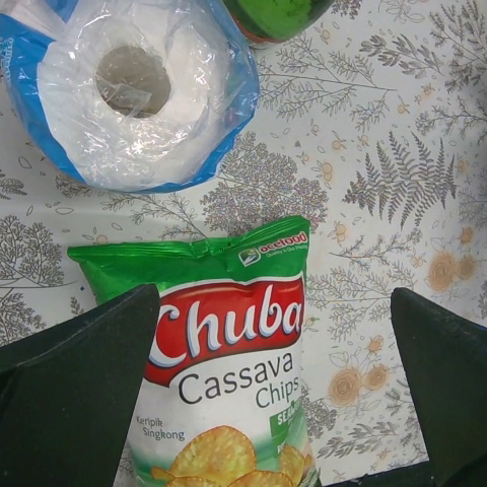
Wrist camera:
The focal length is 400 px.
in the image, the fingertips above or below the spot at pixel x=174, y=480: above
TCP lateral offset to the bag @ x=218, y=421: 1.4in left
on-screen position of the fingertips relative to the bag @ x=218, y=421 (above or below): above
